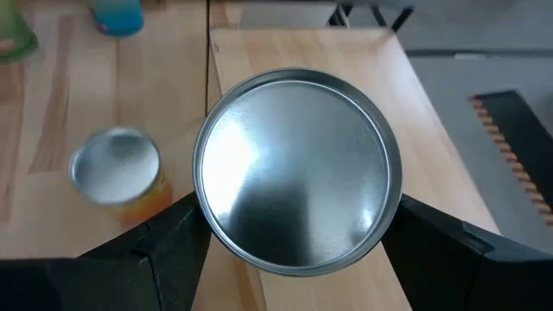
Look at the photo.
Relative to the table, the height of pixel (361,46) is 0.146 m.
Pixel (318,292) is 0.144 m above the table.
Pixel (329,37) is 0.145 m above the table.
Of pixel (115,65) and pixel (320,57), pixel (320,57) is higher.
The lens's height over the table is 0.328 m.
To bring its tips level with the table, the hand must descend 0.227 m.
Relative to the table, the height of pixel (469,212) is 0.145 m.
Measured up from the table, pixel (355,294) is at 0.144 m.
